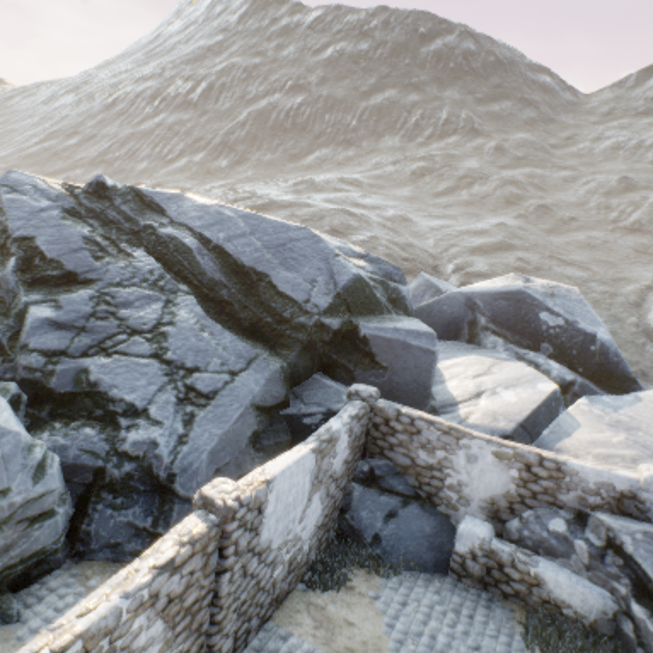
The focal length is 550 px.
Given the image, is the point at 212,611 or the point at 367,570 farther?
the point at 367,570

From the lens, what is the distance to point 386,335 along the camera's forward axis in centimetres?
1599

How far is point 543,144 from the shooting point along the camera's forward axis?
75.1m

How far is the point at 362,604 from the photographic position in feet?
38.6

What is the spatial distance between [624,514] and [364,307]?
879 centimetres

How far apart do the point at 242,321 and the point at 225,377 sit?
10.2 feet

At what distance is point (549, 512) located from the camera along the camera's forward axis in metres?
12.8

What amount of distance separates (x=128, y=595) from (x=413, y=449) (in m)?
8.19

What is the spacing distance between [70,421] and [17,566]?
9.63ft

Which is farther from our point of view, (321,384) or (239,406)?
(321,384)

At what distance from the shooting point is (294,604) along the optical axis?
37.5 feet

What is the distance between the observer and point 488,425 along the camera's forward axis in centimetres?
1528

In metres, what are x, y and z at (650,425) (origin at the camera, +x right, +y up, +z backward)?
(9.14, -2.66, -16.61)

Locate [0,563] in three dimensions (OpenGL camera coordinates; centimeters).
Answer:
(-565, -402, -978)

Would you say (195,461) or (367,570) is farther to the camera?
(367,570)

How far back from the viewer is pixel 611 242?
5101 centimetres

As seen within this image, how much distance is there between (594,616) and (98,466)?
34.1ft

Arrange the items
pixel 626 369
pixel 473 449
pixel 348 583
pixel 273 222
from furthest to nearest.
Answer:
pixel 626 369 > pixel 273 222 > pixel 473 449 > pixel 348 583

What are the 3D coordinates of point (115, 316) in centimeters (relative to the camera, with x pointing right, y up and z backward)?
(-543, 32, -1376)

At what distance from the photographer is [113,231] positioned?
1638 centimetres

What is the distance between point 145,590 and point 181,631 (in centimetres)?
143

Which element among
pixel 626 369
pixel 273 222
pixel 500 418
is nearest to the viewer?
pixel 500 418

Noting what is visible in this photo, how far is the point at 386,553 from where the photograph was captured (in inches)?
515
